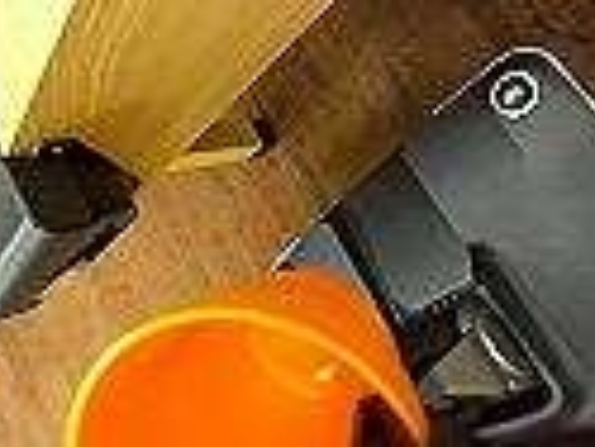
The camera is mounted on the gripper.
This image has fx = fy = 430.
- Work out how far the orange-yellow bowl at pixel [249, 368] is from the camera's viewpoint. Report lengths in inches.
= 6.7
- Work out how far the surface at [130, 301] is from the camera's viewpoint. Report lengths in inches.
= 75.7
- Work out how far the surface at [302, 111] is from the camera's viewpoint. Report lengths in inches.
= 42.0
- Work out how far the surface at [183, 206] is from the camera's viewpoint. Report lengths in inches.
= 58.9
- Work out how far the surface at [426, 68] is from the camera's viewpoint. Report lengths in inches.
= 33.3
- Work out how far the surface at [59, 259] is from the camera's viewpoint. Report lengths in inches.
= 13.0
